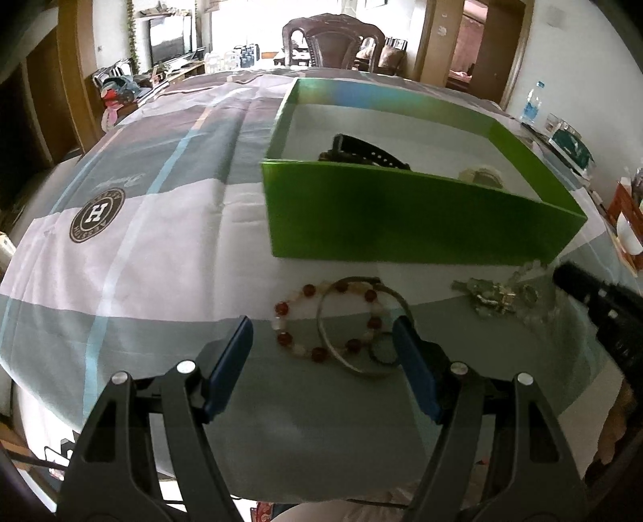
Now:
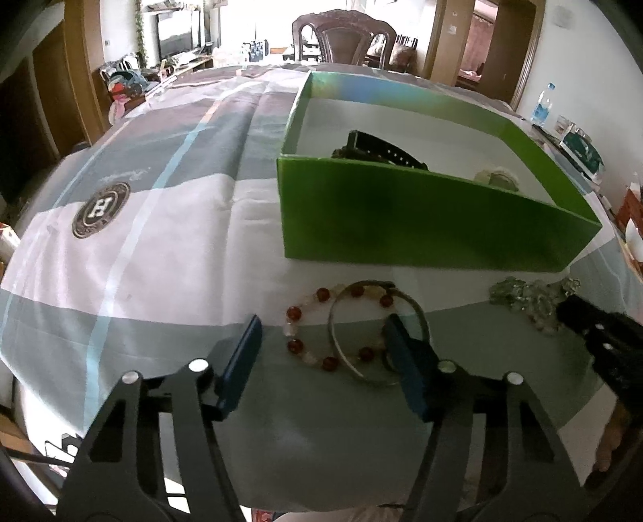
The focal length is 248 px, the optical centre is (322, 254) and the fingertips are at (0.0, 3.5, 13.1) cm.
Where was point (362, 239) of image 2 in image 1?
[348, 238]
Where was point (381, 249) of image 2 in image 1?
[366, 246]
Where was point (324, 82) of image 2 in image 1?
[311, 87]
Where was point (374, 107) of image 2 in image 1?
[361, 110]
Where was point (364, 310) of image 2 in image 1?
[350, 304]
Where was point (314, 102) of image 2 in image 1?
[301, 108]
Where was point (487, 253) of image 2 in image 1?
[473, 248]
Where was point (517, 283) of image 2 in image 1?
[503, 279]
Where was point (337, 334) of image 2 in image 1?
[326, 328]
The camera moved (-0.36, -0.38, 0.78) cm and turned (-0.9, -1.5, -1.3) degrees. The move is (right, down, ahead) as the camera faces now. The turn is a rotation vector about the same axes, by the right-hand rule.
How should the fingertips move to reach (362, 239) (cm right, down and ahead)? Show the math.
Same point in image 1: (348, 238)
Lens distortion: small
With the camera's turn undone = (348, 238) rotated by (0.9, 1.5, 1.3) degrees = (355, 235)
Shift in x = 355 - 362 = -7 px, too small to triangulate
Depth by eye ≈ 13.7 cm
Right of the camera = (x - centre x) * depth / focal length = (362 - 322) * 13.7 / 248 = 2.2 cm
Down from the camera = (y - centre y) * depth / focal length = (239 - 254) * 13.7 / 248 = -0.8 cm
From the fingertips = (right, down, depth) - fingertips = (2.2, -0.8, 13.7) - (0.0, 3.5, 13.1) = (2.2, -4.3, 0.6) cm
Between the fingers? no
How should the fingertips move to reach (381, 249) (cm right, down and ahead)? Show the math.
Same point in image 1: (366, 246)
Lens distortion: small
With the camera's turn undone = (366, 246) rotated by (0.9, 1.5, 1.3) degrees = (373, 243)
Shift in x = 373 - 381 = -8 px, too small to triangulate
Depth by eye ≈ 14.4 cm
Right of the camera = (x - centre x) * depth / focal length = (381 - 322) * 14.4 / 248 = 3.4 cm
Down from the camera = (y - centre y) * depth / focal length = (249 - 254) * 14.4 / 248 = -0.3 cm
From the fingertips = (right, down, depth) - fingertips = (3.4, -0.3, 14.4) - (0.0, 3.5, 13.1) = (3.4, -3.8, 1.3) cm
Between the fingers? no
